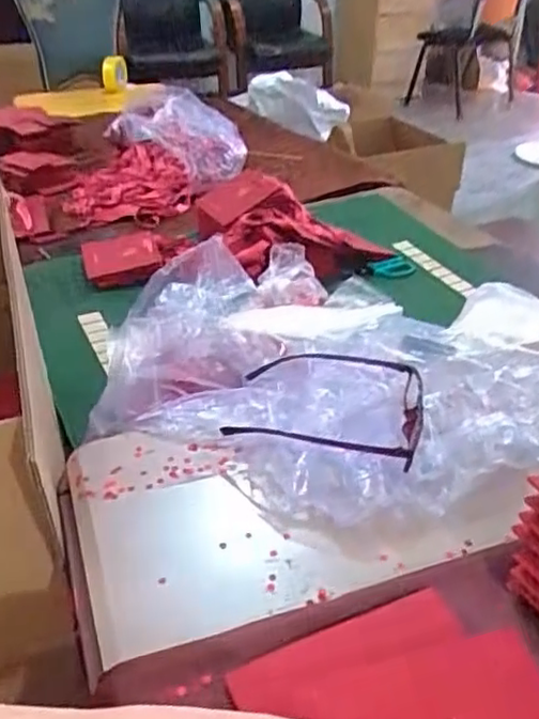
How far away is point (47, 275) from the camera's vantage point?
1341 mm

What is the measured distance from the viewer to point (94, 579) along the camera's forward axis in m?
0.46

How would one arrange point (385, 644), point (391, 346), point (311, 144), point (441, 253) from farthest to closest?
point (311, 144) > point (441, 253) > point (391, 346) > point (385, 644)

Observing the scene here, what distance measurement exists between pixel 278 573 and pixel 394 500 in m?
0.10

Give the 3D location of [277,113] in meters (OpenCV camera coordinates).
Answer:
(0.024, -0.724, 2.011)

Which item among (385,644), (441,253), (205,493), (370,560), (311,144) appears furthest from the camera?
(311,144)

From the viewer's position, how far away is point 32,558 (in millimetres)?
515

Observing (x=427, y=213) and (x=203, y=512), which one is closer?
(x=203, y=512)

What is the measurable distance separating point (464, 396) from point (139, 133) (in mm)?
1455

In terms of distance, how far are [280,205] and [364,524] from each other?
3.365 ft

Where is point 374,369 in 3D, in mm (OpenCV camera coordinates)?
(92, 8, 607)

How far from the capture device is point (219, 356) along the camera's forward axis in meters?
0.70

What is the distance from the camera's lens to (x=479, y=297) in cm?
96.6

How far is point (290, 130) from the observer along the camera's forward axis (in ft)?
6.66

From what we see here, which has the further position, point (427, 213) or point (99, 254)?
point (427, 213)

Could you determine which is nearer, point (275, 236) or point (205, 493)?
point (205, 493)

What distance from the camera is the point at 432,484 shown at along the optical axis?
1.656ft

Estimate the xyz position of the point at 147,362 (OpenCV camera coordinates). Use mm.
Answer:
(-119, 3, 673)

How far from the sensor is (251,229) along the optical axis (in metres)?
1.30

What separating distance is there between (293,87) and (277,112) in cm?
19.2

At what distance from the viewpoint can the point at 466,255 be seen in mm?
1466

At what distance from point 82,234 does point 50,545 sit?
3.600ft

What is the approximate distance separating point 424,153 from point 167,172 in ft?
2.86
